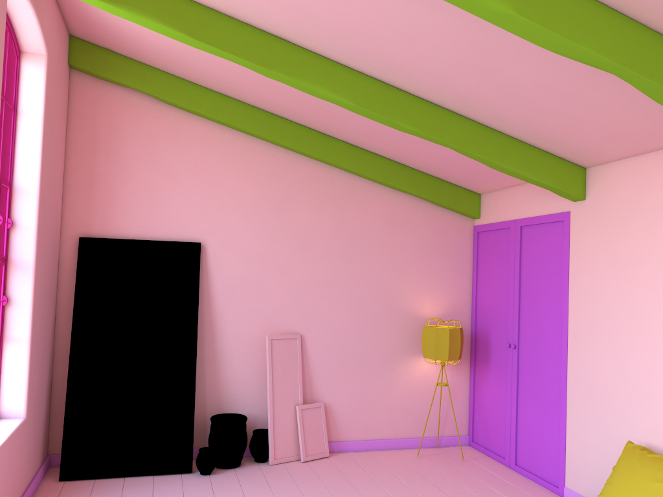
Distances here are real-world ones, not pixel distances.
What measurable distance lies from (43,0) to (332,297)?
12.4 feet

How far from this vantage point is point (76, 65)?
5.51m

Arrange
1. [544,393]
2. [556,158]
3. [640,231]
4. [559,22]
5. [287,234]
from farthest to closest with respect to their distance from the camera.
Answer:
[287,234], [544,393], [556,158], [640,231], [559,22]

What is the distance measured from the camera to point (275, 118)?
6.04 m

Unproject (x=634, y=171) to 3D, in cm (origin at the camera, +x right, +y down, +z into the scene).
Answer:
(239, -66, 453)

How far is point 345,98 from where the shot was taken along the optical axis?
4.43 m

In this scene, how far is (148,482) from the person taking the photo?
513cm

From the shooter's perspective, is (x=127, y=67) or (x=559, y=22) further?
(x=127, y=67)

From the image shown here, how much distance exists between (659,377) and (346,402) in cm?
316

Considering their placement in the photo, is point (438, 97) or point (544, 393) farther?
point (544, 393)

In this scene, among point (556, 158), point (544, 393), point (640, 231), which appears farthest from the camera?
point (544, 393)

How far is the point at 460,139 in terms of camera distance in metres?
4.70

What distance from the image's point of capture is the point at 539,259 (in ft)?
18.5

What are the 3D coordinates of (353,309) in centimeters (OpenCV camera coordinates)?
(25, 60, 636)

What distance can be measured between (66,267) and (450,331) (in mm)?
3939

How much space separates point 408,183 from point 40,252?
3771 mm

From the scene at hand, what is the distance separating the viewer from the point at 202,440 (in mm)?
5860

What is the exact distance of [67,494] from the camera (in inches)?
189

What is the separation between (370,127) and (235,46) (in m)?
1.79

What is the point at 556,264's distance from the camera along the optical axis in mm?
5389

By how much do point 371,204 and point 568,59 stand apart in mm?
3199

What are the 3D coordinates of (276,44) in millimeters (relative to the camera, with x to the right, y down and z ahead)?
(-413, -1575, 4287)

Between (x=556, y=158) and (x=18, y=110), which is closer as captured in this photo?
(x=18, y=110)
